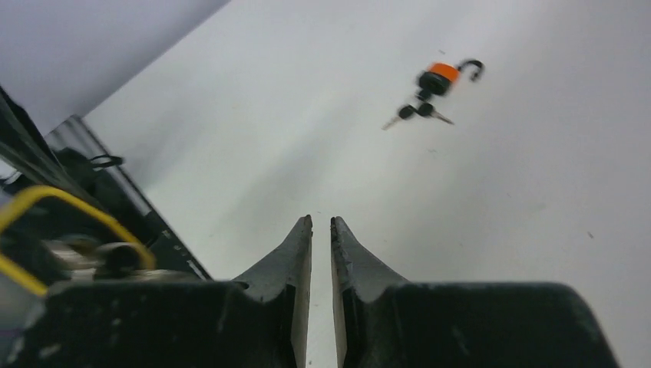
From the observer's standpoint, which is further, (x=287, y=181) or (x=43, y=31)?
(x=43, y=31)

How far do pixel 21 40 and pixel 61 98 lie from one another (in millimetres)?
114

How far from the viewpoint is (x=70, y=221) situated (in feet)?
0.367

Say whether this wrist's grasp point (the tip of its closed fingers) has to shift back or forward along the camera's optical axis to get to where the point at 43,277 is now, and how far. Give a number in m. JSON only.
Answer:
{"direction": "back", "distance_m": 0.046}

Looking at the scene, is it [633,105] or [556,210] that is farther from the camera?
[633,105]

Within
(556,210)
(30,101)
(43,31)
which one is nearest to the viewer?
(556,210)

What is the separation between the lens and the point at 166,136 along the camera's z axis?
0.568 m

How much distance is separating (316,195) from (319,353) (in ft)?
0.612

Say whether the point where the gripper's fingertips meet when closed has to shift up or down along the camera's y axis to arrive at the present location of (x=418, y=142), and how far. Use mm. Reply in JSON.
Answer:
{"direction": "up", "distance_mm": 73}

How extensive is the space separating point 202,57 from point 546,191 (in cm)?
62.7

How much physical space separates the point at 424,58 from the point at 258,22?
1.167ft

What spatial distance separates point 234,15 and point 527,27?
556 mm

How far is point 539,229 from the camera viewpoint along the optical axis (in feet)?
1.158

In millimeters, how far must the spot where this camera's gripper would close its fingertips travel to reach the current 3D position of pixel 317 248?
259

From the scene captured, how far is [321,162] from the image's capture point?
0.464 metres

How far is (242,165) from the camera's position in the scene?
1.624 feet

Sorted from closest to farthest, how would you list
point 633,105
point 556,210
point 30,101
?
1. point 556,210
2. point 633,105
3. point 30,101

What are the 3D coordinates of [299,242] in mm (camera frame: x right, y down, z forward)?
(-8, 19, 109)

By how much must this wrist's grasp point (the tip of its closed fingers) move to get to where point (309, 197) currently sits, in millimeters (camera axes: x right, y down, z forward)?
(-17, -1, 290)

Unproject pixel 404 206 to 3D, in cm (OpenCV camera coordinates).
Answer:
(9.7, 2.6, 40.2)

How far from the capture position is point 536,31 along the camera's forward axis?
1.605 ft

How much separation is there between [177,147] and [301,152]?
220mm

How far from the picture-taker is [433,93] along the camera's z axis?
467 mm

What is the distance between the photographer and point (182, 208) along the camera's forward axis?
1.578 feet

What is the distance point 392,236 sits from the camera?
387 mm

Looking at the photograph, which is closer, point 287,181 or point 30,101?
point 287,181

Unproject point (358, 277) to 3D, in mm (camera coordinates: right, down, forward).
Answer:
(8, 22, 80)
